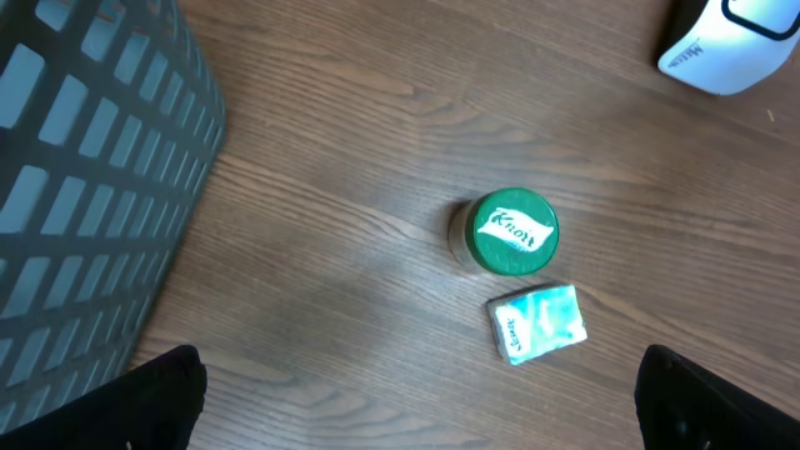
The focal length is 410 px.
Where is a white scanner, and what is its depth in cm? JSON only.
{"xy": [731, 36], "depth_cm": 35.2}
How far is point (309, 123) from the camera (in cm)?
37.2
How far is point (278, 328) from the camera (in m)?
0.357
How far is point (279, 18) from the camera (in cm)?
37.7
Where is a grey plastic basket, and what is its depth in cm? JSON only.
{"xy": [113, 105], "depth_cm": 17.9}
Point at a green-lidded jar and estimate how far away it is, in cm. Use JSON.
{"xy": [504, 236], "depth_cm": 29.4}
